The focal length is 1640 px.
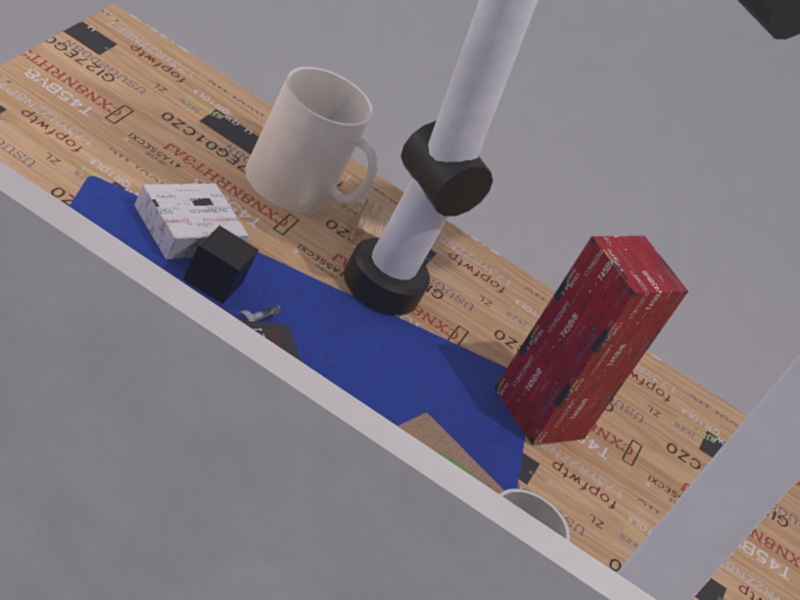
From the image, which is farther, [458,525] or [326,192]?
[326,192]

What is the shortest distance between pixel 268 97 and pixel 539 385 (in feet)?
6.528

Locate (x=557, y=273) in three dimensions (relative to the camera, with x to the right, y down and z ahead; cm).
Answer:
(32.4, -5.4, 336.2)

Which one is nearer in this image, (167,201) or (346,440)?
(346,440)

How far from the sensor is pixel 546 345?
1.504 meters

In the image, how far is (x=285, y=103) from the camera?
159.2cm

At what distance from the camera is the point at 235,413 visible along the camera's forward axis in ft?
2.753

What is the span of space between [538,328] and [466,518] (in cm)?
71.2

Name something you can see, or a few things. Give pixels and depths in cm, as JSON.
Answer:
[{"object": "box", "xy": [185, 216], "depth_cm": 151.6}]

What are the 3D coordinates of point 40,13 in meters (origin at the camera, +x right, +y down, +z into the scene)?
(-0.719, -0.573, 3.271)

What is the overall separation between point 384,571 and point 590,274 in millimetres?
653

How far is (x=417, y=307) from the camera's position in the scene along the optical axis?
1.611 metres

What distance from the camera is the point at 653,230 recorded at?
3.661m

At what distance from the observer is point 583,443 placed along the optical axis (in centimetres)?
156.1

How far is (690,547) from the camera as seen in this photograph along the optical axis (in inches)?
43.02

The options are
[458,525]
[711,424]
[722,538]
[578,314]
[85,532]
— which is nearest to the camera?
[458,525]

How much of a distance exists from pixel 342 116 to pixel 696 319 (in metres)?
1.933

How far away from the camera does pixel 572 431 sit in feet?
5.058
